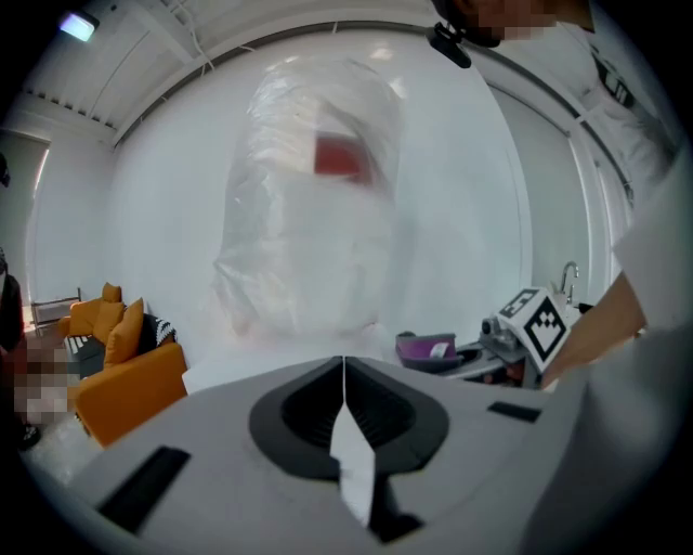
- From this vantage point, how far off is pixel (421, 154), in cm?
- About 52.9 centimetres from the camera.
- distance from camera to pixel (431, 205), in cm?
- It's 54.2 centimetres away.
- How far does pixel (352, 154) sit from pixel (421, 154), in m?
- It's about 0.581 metres.
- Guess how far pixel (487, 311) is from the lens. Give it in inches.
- About 21.9 inches from the camera.
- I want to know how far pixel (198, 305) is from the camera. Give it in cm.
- Around 61.0 centimetres.
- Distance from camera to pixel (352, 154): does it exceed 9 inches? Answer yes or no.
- no
